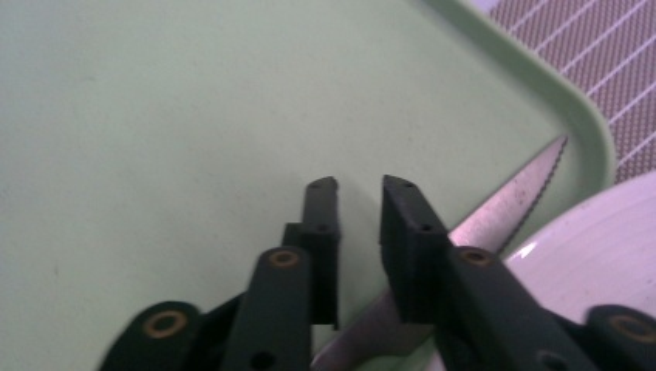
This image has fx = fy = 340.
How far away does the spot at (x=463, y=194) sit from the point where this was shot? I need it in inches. roughly 5.0 in
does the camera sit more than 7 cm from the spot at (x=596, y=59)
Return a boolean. true
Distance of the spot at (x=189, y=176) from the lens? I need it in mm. roughly 148 mm
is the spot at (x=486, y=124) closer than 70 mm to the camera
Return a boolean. false
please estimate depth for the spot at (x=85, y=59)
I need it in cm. roughly 16.9 cm
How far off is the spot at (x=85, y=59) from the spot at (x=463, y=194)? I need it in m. roughly 0.191 m
